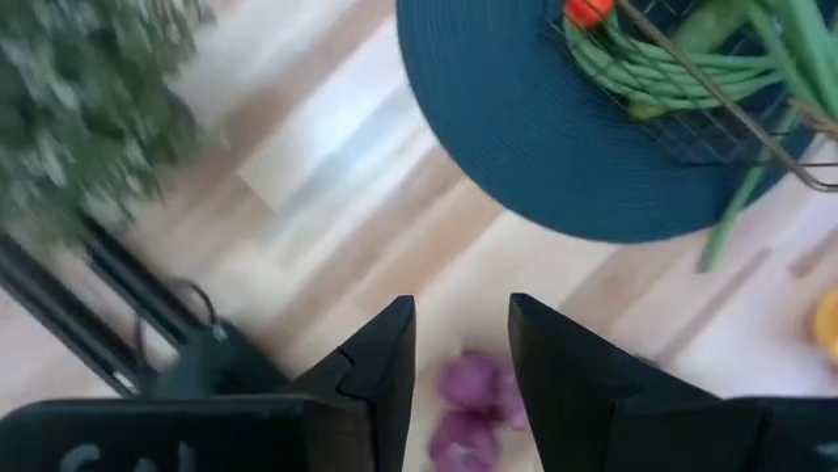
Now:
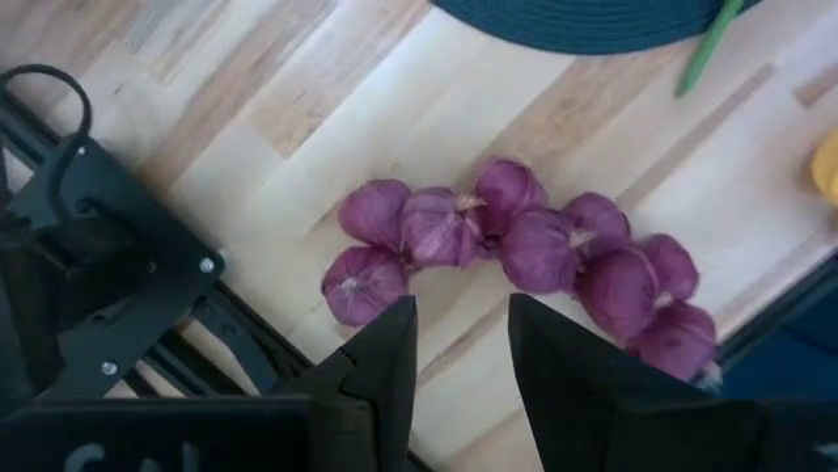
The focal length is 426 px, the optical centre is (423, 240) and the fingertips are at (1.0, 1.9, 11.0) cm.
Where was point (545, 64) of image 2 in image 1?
[593, 251]
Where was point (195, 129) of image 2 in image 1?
[308, 307]
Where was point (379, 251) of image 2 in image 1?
[475, 416]
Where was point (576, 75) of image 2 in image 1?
[619, 258]
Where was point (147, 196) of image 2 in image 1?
[262, 360]
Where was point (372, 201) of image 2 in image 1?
[468, 374]
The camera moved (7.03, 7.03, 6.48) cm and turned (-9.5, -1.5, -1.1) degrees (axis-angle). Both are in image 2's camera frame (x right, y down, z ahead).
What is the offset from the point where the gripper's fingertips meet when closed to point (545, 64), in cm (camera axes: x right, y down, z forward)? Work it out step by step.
Match in image 1: (593, 251)
Lens distortion: small
Without the rotation = (593, 251) rotated by (9.5, 1.5, 1.1) degrees = (608, 183)
Disparity in y = 183 - 64 = 119 px
Pixels from centre = 183 - 240 = -57 px
Depth = (focal length · move down - pixels from centre · move ahead) / disparity = (426 · 7.03 - (-57) · 6.48) / 119 = (2994.78 - (-369.36)) / 119 = 3364.14 / 119 = 28.3 cm
Right of the camera = (x - centre x) · depth / focal length = (545 - 423) · 28.3 / 426 = 8.1 cm
Down from the camera = (y - centre y) · depth / focal length = (64 - 240) · 28.3 / 426 = -11.7 cm
Offset = (right, down, depth) - fingertips = (8.1, -11.7, 28.3) - (1.0, 1.9, 11.0) = (7.1, -13.6, 17.3) cm
If I closed now, would that point be between the fingertips? no
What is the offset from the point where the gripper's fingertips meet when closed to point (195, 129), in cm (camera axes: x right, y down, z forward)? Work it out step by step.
Match in image 1: (308, 307)
Lens distortion: small
Without the rotation = (308, 307) rotated by (9.5, 1.5, 1.1) degrees = (321, 234)
Disparity in x = 321 - 195 = 126 px
Pixels from centre = 321 - 423 = -102 px
Depth = (focal length · move right - pixels from centre · move ahead) / disparity = (426 · 7.03 - (-102) · 6.48) / 126 = (2994.78 - (-660.96)) / 126 = 3655.74 / 126 = 29.0 cm
Right of the camera ≈ -15.7 cm
Down from the camera ≈ -7.7 cm
Offset = (right, down, depth) - fingertips = (-15.7, -7.7, 29.0) - (1.0, 1.9, 11.0) = (-16.7, -9.6, 18.0) cm
If I closed now, would that point be between the fingertips? no
